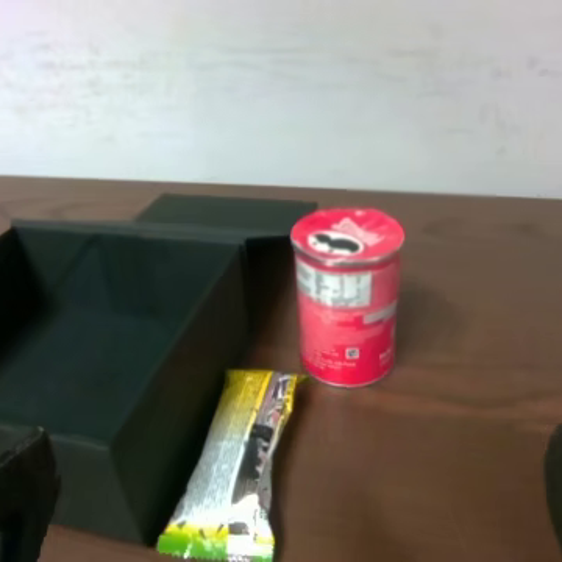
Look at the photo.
Relative to where the gripper currently aims, the long yellow packet lies 3.6 centimetres to the left and 14.5 centimetres down.
From the hand's current position, the container at (x=347, y=241) is to the right.
